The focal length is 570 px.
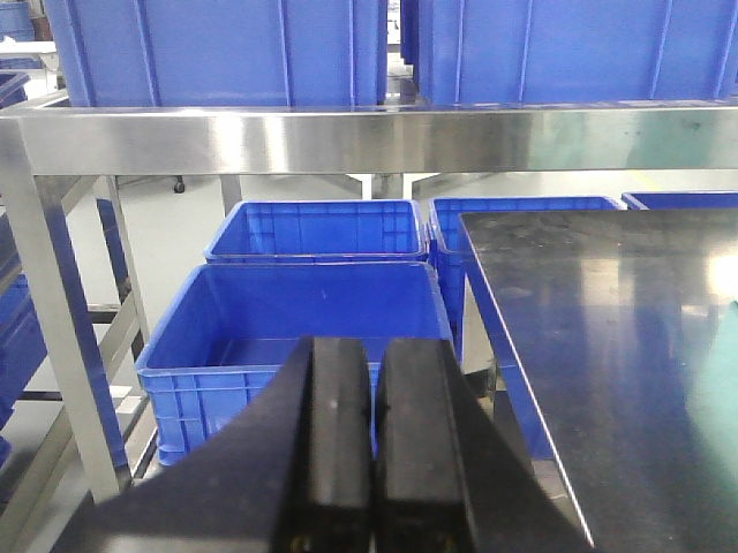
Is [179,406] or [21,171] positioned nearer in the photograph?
[21,171]

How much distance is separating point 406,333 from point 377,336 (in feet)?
0.194

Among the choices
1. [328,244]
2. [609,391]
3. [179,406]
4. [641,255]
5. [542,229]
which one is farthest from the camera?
[328,244]

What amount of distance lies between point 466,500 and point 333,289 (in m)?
0.987

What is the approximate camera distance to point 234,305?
3.443ft

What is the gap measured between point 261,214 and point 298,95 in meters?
0.776

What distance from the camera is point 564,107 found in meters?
0.541

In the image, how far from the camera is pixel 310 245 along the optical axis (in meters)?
1.379

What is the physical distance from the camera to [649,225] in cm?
55.3

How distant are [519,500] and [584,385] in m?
0.293

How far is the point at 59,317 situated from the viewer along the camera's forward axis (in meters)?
0.619

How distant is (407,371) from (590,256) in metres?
0.434

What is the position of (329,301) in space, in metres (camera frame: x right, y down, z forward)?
(-0.049, 0.093, 1.065)

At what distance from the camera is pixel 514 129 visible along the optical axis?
1.766 ft

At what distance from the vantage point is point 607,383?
0.339 metres

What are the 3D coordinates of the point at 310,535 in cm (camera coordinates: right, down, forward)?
(-0.6, 3.9, 7.9)

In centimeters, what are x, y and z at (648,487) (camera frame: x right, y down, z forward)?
(13.6, 11.0, 26.7)

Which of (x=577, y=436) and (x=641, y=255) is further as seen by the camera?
(x=641, y=255)

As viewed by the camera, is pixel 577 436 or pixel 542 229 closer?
pixel 577 436

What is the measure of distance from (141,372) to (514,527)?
73.9cm

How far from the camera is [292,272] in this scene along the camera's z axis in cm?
103.3

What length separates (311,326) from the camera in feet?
3.564

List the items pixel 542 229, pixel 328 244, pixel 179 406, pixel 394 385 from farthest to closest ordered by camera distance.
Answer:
pixel 328 244 → pixel 179 406 → pixel 542 229 → pixel 394 385
